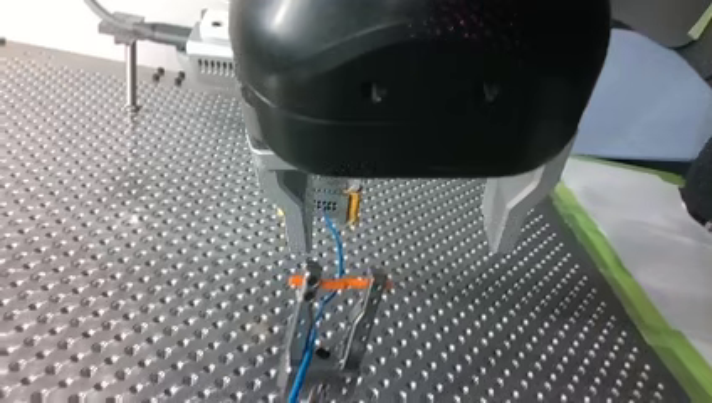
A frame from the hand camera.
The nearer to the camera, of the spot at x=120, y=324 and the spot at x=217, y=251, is the spot at x=120, y=324.
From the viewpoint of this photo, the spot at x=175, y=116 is 0.639 m away.
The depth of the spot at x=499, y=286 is 0.493 m.
